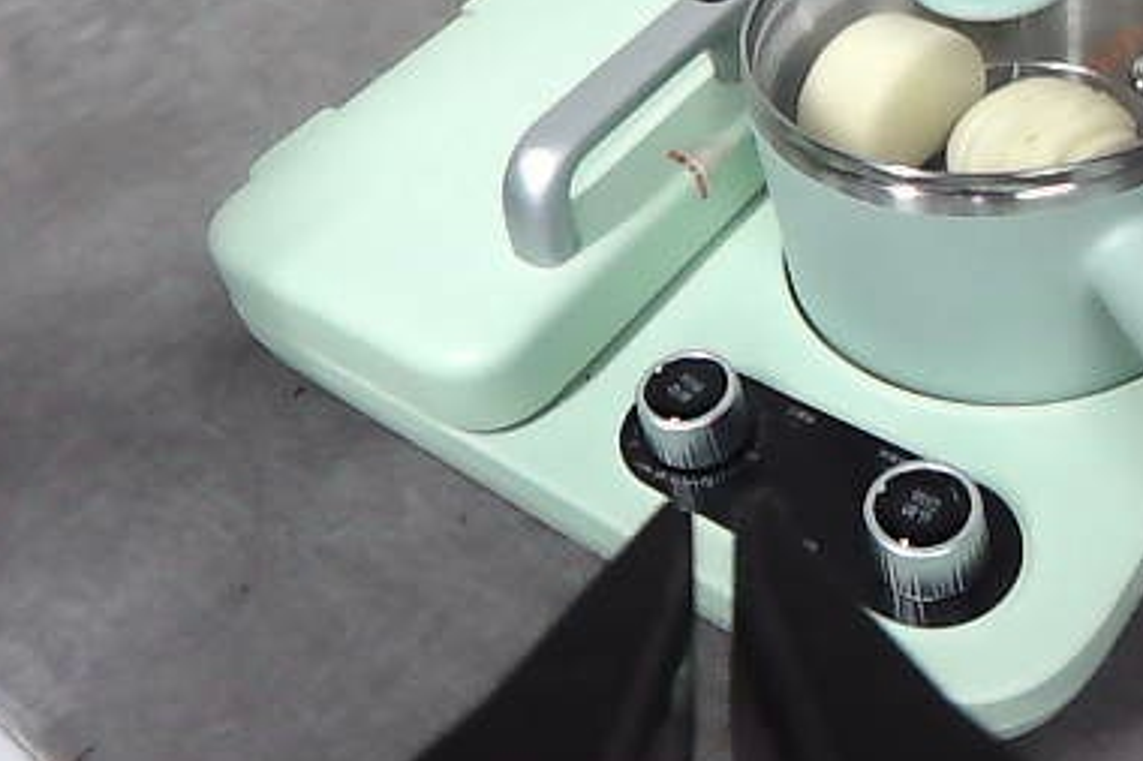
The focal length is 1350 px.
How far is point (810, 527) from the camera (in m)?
0.392
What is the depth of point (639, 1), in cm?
56.4
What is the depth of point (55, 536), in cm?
52.8
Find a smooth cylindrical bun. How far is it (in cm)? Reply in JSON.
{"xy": [1039, 118], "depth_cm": 40.6}
